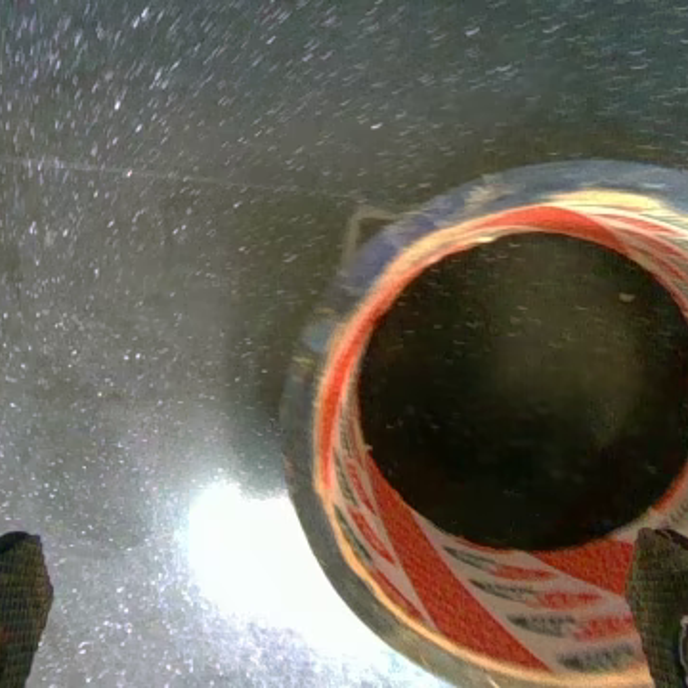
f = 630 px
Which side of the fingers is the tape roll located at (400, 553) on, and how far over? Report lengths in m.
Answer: right by 0.011
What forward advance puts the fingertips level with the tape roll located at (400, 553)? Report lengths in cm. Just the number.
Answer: 1.5
